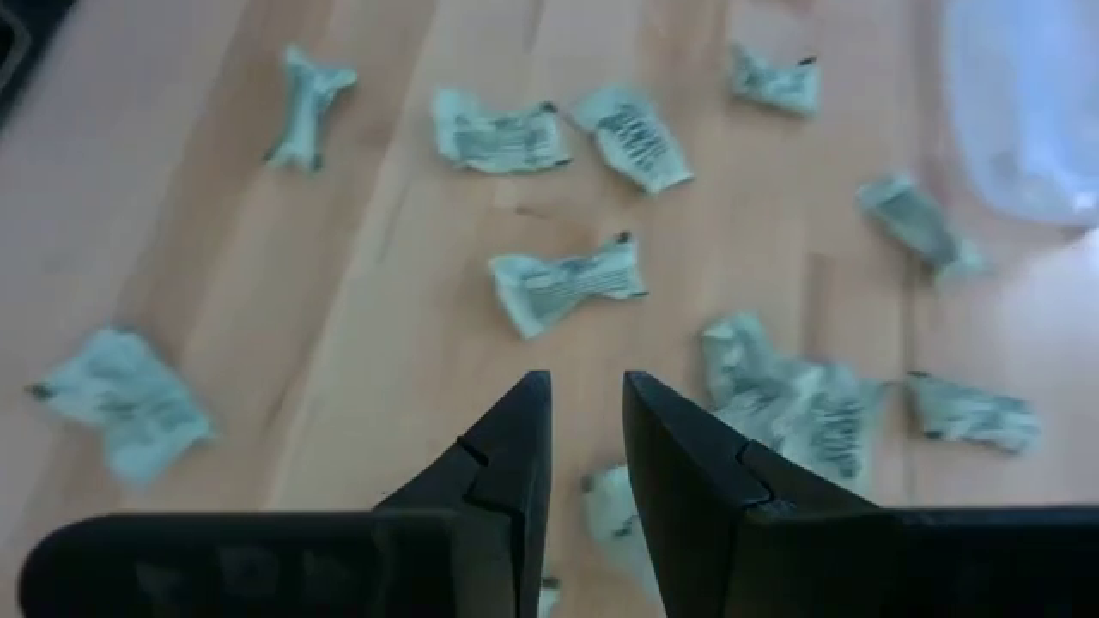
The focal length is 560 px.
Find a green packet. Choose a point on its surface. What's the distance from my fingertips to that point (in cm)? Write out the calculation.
Where the fingertips would meet: pixel (599, 402), depth ≈ 10.9 cm
Green packet: pixel (493, 143), depth ≈ 22.4 cm
Forward = object depth - fingertip depth = 22.4 - 10.9 = 11.5 cm
Right of the fingertips ≈ -3.1 cm
Down from the fingertips ≈ -8.4 cm
Distance = sqrt(forward^2 + right^2 + down^2) = sqrt(11.5^2 + (-3.1)^2 + (-8.4)^2) = 14.6 cm
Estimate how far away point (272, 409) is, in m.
0.188
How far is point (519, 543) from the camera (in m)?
0.066
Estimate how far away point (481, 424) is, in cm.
8.2
